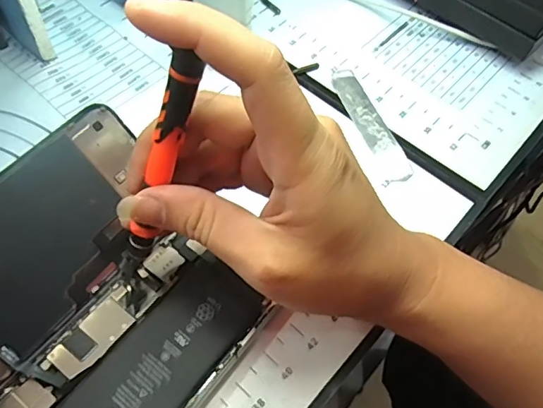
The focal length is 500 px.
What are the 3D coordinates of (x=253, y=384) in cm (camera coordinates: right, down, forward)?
(-0.9, 8.6, 23.8)

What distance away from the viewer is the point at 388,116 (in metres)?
0.34

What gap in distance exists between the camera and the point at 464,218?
0.30 metres

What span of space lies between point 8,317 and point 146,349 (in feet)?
0.21

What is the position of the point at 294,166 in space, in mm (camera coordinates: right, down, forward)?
(8, -14, 180)

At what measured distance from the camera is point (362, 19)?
0.39 metres

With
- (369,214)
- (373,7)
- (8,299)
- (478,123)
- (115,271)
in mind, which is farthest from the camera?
(373,7)

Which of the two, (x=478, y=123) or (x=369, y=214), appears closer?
(x=369, y=214)

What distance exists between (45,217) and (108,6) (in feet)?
0.68

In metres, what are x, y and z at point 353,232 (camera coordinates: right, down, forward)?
(0.032, 0.011, 0.194)

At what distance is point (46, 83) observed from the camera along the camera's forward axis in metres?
0.33

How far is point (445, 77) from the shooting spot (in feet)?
1.17

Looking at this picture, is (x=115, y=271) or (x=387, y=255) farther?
(x=115, y=271)

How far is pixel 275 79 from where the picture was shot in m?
0.17

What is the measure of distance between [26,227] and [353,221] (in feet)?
0.50

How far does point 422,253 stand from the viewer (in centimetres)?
22.3

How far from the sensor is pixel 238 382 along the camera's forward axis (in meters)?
0.24

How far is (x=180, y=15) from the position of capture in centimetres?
15.8

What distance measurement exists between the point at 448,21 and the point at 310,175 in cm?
26.5

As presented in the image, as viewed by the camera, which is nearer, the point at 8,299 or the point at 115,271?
the point at 8,299

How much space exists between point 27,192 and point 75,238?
31mm

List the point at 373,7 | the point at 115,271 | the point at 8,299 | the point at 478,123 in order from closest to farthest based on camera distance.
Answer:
the point at 8,299 → the point at 115,271 → the point at 478,123 → the point at 373,7

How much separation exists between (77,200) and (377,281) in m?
0.15
